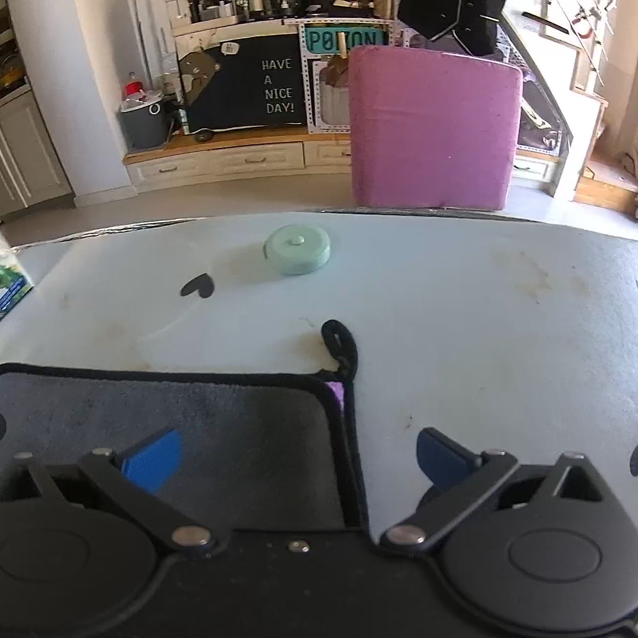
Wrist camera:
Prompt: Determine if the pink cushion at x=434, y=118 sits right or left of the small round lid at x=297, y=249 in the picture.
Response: right

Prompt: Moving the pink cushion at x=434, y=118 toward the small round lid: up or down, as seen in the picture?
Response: down

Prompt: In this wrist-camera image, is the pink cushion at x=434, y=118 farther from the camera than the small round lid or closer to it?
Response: farther

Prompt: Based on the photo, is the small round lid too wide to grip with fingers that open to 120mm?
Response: no

